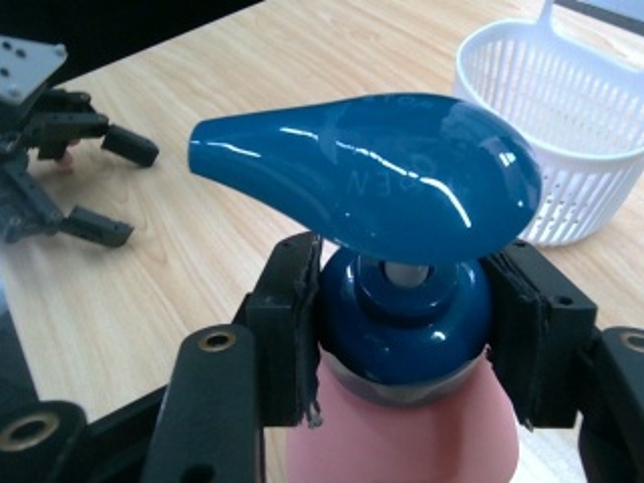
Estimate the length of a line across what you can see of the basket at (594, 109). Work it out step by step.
Actual size ≈ 13.0 cm
Opposite edges: (565, 38), (570, 241)
Size in pixels = √((570 - 565)² + (241 - 38)²) = 203 px
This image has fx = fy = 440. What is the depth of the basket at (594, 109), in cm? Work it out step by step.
Depth = focal length × actual size / size in pixels = 440 × 13.0 / 203 = 28.2 cm
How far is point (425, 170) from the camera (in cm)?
6.1
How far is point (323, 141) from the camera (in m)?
0.063
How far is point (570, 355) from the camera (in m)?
0.074
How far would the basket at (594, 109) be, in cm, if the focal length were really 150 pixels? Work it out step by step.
Depth = focal length × actual size / size in pixels = 150 × 13.0 / 203 = 9.6 cm
